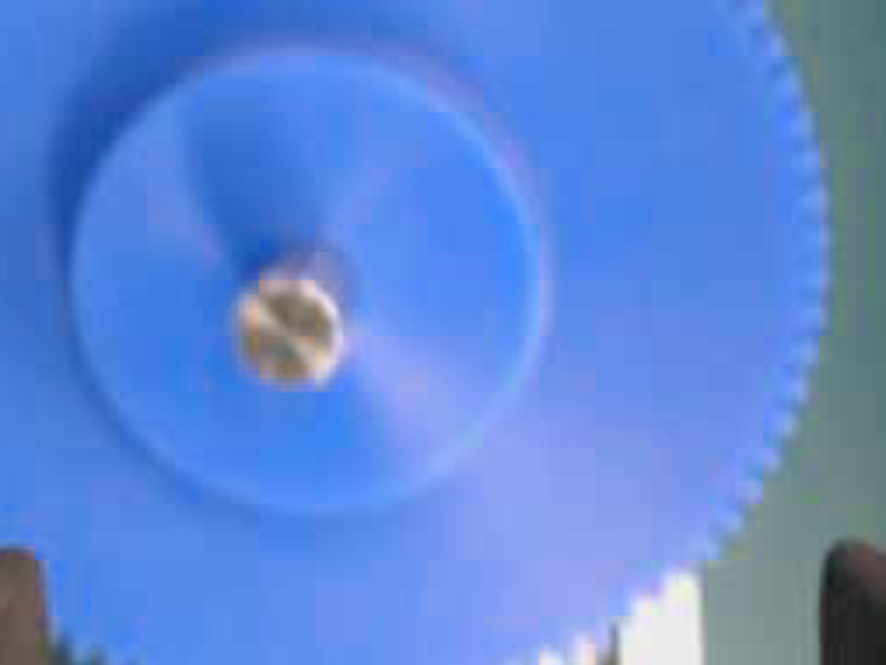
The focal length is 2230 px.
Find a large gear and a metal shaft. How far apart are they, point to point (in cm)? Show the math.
Large gear: pixel (320, 218), depth ≈ 24.8 cm
Metal shaft: pixel (285, 327), depth ≈ 23.5 cm
Gap in the image plane ≈ 1.3 cm
Depth gap = 24.8 - 23.5 = 1.3 cm
Distance = √(gap in the image plane² + depth gap²) = √(1.3² + 1.3²) = 1.8 cm
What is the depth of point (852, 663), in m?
0.15
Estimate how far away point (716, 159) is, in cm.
25.3
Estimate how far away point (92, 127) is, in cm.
25.3
